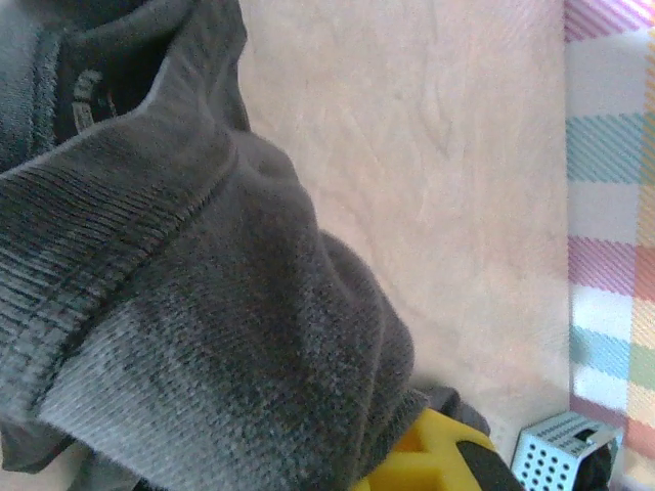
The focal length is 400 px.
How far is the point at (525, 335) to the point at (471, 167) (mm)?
286 mm.
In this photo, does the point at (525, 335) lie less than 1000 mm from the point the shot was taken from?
Yes.
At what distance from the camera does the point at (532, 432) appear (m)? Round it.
0.61 m.
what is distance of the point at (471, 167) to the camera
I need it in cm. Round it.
39 cm.
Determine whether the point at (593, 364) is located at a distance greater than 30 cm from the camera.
Yes.
